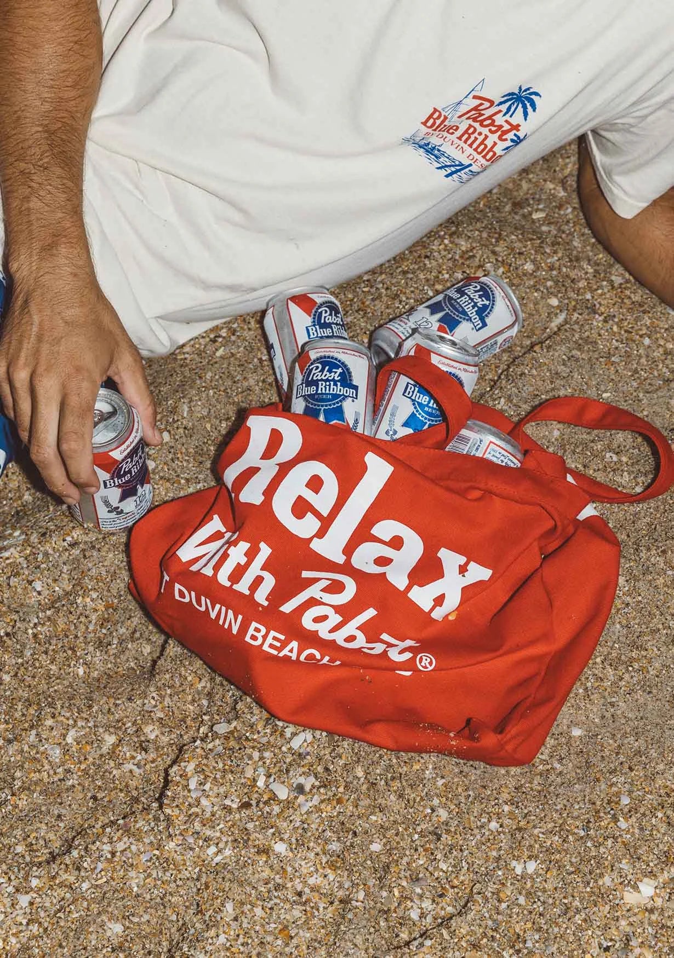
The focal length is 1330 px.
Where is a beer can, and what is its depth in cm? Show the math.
Position in the image: (457, 318)
Edges: (371, 341), (519, 305)
Span in the image = sqrt((519 - 371)^2 + (341 - 305)^2) = 152 px
True span: about 12.4 cm
Distance from the camera = focal length * true span / span in the image = 1330 * 12.4 / 152 = 108.5 cm
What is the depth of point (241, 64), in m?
0.98
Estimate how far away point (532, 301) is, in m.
1.17
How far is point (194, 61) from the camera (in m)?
0.98
